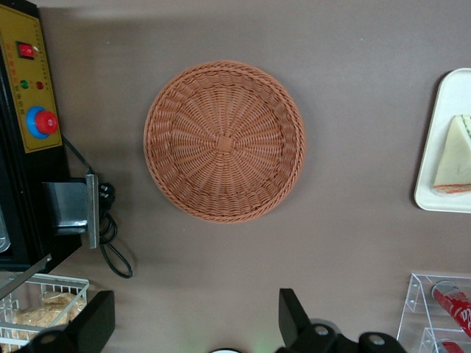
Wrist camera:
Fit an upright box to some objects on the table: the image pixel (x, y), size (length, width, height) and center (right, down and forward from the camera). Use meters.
round wicker basket: [224, 142]; [0.283, 0.281, 0.058]; [-0.021, -0.058, 0.540] m

